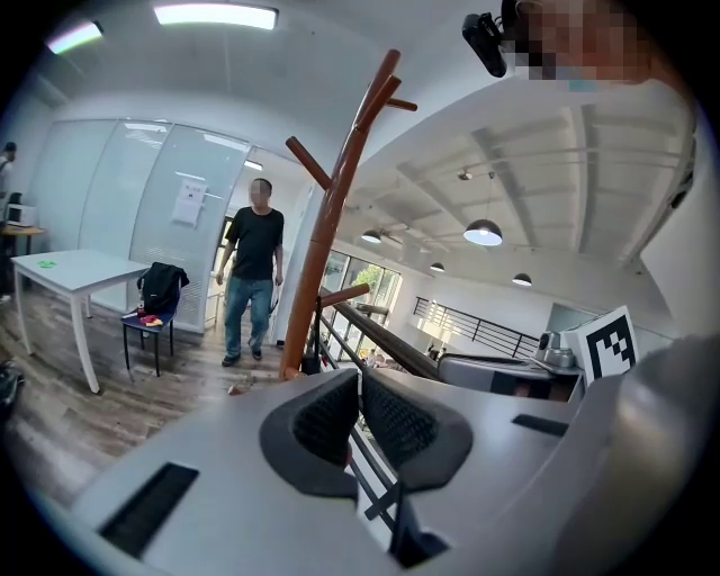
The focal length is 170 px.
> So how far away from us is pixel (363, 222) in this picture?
around 531.2 cm
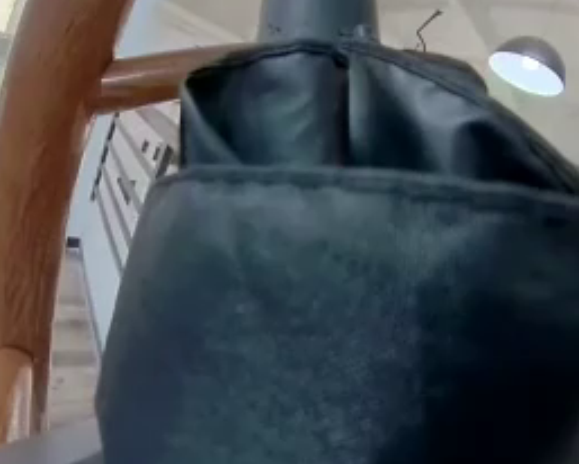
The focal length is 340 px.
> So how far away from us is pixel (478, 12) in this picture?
around 339.7 cm
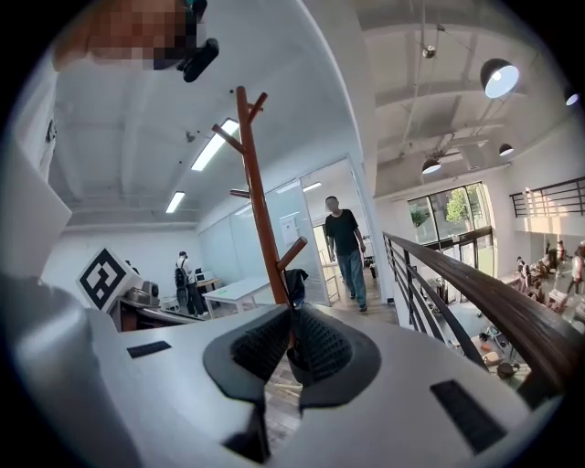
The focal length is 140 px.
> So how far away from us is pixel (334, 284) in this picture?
around 286.4 cm
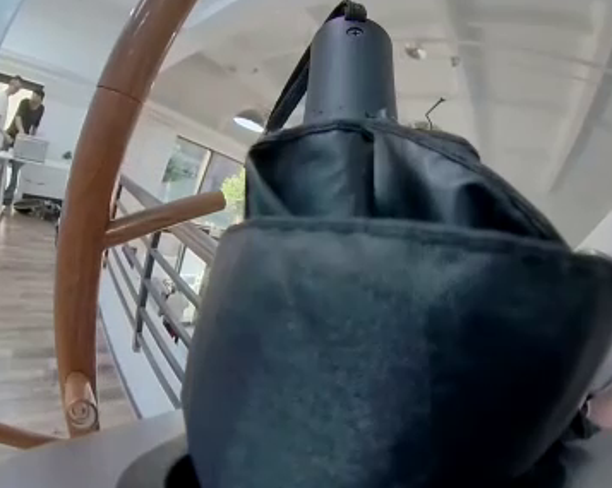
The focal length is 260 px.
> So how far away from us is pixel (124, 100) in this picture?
around 13.6 cm
